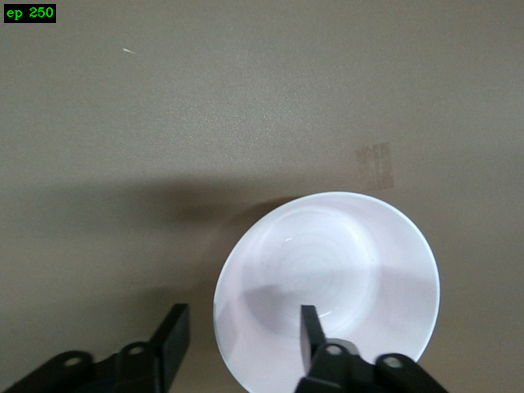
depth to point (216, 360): 204 millimetres
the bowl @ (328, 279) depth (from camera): 204 millimetres
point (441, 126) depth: 205 millimetres
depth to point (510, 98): 210 millimetres
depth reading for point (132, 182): 184 millimetres
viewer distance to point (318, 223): 199 millimetres
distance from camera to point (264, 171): 193 millimetres
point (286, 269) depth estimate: 200 millimetres
